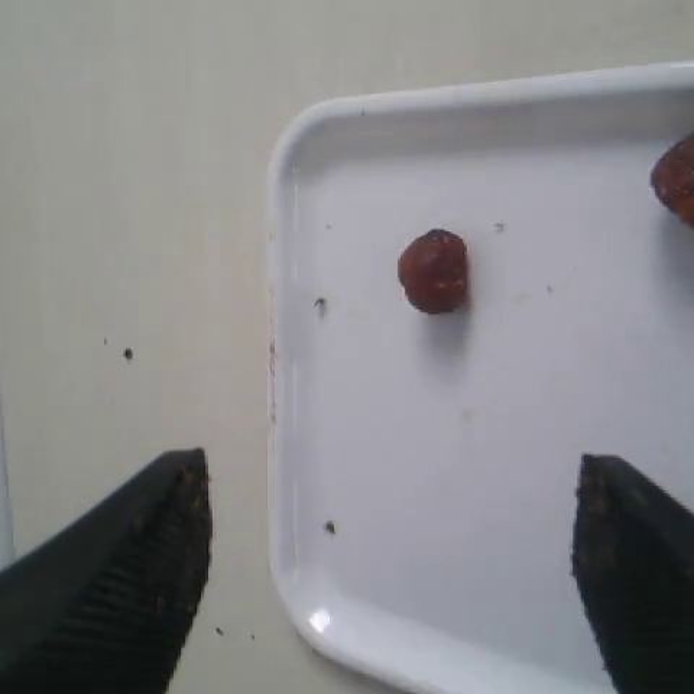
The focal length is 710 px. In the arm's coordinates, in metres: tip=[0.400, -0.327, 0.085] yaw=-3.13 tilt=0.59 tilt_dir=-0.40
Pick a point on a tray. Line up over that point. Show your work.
Tray: pixel (661, 346)
Going straight down, the gripper lands at: (583, 385)
Error right in the picture ~ 0.021 m
Error up in the picture ~ 0.014 m
Picture right, in the arm's axes = (cos(yaw), sin(yaw)) = (cos(-3.13), sin(-3.13)) = (-1.000, -0.012)
Picture up, in the arm's axes = (-sin(yaw), cos(yaw)) = (0.012, -1.000)
Move = error right * picture right + error up * picture up = 0.021 * (-1.000, -0.012) + 0.014 * (0.012, -1.000) = (-0.021, -0.014) m
Goal = tip + move = (0.400, -0.327) + (-0.021, -0.014) = (0.379, -0.341) m
Length of the move = sqrt((-0.021)**2 + (-0.014)**2) = 0.025 m
Lined up before the move (within 0.02 m)? 0.025 >= 0.02, so no
